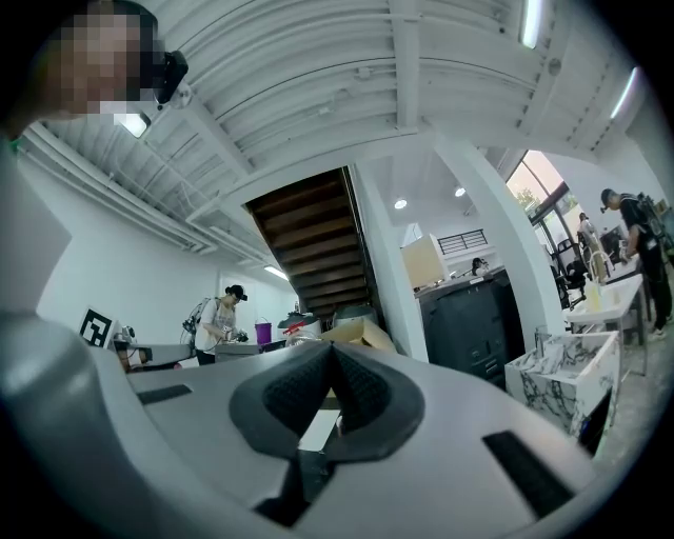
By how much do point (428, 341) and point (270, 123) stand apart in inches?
90.21

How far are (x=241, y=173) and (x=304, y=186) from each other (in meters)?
0.729

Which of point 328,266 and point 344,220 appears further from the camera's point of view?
point 328,266

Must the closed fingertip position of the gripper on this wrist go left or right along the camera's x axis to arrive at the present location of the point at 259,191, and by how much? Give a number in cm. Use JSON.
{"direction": "left", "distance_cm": 81.6}

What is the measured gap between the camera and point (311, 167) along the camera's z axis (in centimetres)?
143.0

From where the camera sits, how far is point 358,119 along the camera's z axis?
1.231 metres

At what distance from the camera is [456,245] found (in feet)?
20.605

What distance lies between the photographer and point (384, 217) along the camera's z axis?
116.4cm

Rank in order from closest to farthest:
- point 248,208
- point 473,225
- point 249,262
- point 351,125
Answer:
point 351,125, point 248,208, point 249,262, point 473,225

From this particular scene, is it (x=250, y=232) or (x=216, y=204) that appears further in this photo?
(x=250, y=232)

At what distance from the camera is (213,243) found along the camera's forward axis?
218.9cm

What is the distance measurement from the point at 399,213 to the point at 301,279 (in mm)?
5656

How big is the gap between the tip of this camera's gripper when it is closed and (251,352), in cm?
121.9

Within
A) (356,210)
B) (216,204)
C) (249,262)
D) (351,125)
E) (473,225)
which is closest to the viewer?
(351,125)

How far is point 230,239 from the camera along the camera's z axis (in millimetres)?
2213

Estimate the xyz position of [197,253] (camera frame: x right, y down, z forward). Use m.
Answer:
(-2.368, -0.209, 2.255)

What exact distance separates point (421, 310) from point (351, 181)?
1784 millimetres

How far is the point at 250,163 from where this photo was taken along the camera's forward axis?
4.748 feet

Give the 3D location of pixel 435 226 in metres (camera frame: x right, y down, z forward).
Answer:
(4.637, -1.764, 6.488)

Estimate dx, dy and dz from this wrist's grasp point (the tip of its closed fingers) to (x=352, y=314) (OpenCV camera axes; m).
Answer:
(0.212, 0.509, 1.665)

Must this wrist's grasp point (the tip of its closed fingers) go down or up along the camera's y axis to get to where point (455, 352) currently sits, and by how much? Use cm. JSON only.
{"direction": "down", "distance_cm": 51.1}

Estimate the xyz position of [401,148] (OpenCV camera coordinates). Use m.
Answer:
(0.668, -1.155, 1.303)

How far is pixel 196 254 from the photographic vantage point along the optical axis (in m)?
2.253

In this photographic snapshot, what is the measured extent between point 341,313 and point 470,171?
1.899 m

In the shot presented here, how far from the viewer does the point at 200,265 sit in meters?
2.302

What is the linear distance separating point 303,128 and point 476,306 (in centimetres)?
208.5

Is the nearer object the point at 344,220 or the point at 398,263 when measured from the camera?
the point at 398,263
